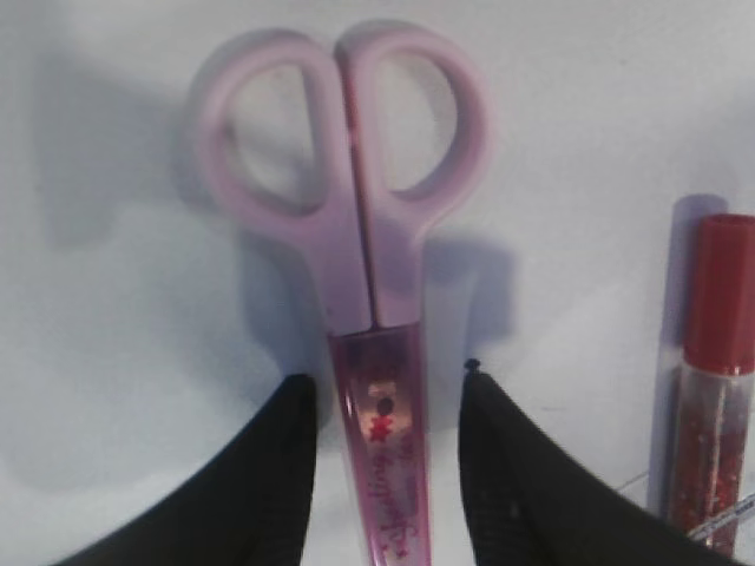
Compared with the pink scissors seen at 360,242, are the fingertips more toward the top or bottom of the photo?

bottom

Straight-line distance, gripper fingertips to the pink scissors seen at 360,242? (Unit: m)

0.037 meters

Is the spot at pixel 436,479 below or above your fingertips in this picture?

below

